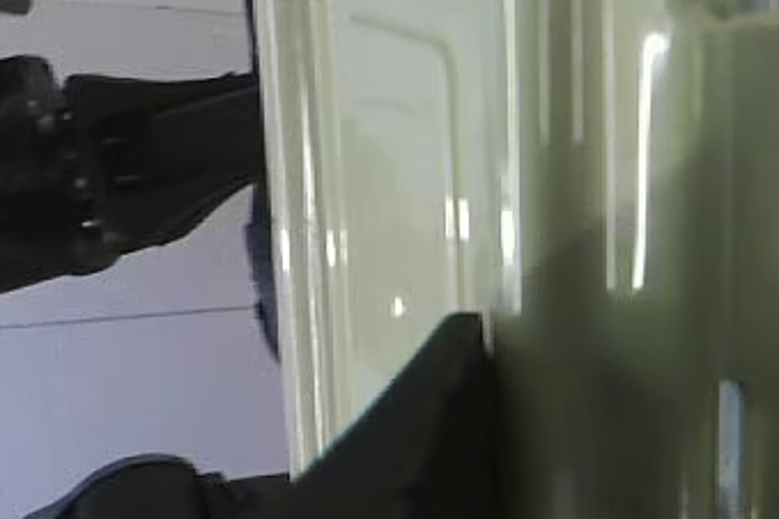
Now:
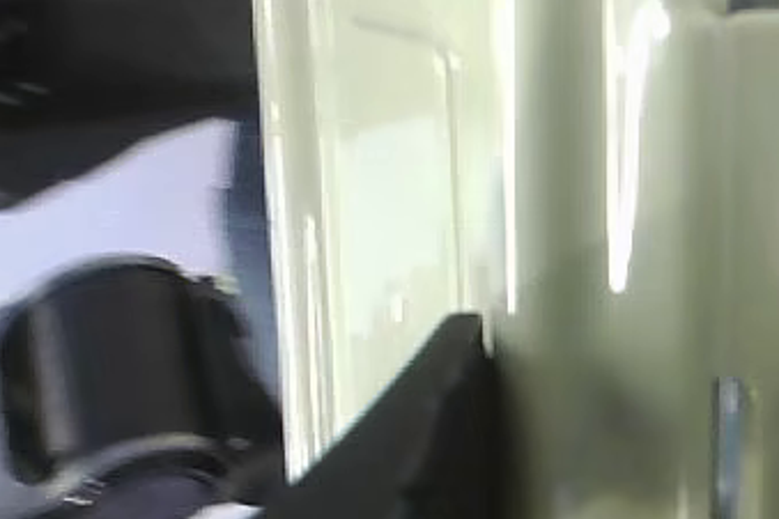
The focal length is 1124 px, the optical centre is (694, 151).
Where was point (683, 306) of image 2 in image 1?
moved
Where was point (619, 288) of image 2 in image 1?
moved
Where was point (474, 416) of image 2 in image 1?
on the gripper
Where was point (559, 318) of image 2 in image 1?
moved
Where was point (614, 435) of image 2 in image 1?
moved
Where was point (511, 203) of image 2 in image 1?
moved
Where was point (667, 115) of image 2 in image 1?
moved
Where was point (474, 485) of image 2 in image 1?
on the gripper
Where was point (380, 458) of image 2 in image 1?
on the gripper
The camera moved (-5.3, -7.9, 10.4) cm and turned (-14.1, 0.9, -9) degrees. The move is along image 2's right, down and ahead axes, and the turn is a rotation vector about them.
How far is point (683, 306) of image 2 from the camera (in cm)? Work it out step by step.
In image 1: it moved, so can't triangulate
Depth ~ 9.3 cm
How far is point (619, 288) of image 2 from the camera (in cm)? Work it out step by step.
In image 1: it moved, so can't triangulate
Depth ~ 9.6 cm
